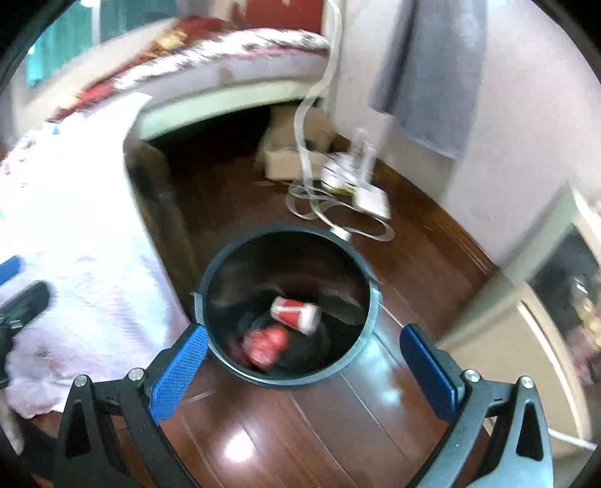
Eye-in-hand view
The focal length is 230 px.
<question>Is the spot at 434,199 more distant from the camera than 1000 mm? Write 1 for yes and 0 for no.</question>
<answer>0</answer>
<question>in the picture how much farther away the spot at 349,186 is than the spot at 499,229</question>
<answer>The difference in camera distance, the spot at 349,186 minus the spot at 499,229, is 249 mm.</answer>
<question>What's the depth to the spot at 145,164?</question>
<answer>The depth at the spot at 145,164 is 536 mm.</answer>
<question>Depth estimate for the spot at 347,417, please.</question>
<answer>The spot at 347,417 lies at roughly 396 mm from the camera.</answer>
<question>Tell me the distance from the viewpoint to the spot at 473,365.</question>
<answer>The distance from the camera to the spot at 473,365 is 333 mm.</answer>
<question>distance from camera to the spot at 208,190?</question>
<answer>The distance between the lens and the spot at 208,190 is 791 mm.</answer>
<question>distance between the spot at 434,199 and the spot at 349,186?</question>
<answer>distance from the spot at 434,199 to the spot at 349,186 is roughly 308 mm</answer>
